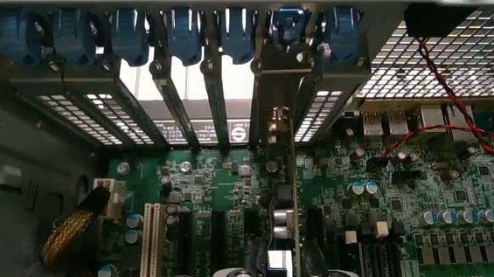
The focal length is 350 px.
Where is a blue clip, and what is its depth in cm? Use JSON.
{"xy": [18, 38], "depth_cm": 12.3}
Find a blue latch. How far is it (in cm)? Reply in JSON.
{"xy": [235, 29], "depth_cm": 12.7}
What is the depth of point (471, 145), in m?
0.245
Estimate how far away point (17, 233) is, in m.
0.150
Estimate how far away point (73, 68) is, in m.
0.134
